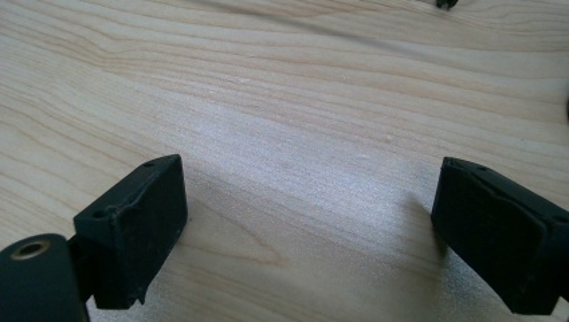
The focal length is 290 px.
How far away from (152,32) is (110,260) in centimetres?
11.9

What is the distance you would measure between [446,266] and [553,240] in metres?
0.042

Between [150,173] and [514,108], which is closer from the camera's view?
[150,173]

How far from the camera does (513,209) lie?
63 millimetres

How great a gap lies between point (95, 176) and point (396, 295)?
112mm

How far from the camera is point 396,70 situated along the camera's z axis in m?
0.129

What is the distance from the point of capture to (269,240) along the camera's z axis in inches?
3.82

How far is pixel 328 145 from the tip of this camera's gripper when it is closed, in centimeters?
1.5

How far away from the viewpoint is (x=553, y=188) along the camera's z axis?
0.343ft

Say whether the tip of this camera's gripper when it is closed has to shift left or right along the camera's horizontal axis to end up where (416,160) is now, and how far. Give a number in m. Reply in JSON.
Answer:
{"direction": "right", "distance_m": 0.041}

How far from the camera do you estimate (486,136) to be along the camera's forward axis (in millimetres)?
114

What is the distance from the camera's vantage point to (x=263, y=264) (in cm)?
9.4

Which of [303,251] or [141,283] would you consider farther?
[303,251]

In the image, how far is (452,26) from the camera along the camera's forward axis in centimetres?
14.2

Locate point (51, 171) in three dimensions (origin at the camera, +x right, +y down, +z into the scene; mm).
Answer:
(-87, 4, 109)

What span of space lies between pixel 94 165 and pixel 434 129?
0.434 feet

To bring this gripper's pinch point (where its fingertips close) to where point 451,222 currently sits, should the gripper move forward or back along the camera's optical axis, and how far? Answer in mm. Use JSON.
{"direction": "back", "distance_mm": 32}

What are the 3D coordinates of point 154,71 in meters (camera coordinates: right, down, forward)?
(-0.058, -0.040, 0.130)

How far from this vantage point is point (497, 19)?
0.144 m

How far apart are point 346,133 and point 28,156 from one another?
0.123 metres

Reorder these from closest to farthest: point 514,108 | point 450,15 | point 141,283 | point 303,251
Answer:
point 141,283
point 303,251
point 514,108
point 450,15

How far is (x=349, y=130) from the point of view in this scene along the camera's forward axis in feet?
0.379

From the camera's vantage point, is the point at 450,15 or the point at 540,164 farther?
the point at 450,15

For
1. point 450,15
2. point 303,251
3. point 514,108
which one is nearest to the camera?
point 303,251

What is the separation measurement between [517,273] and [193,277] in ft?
0.278

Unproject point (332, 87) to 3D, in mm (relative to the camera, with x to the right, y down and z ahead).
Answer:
(21, -31, 125)

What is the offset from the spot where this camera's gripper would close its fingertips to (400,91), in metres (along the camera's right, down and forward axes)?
(0.041, -0.036, 0.011)
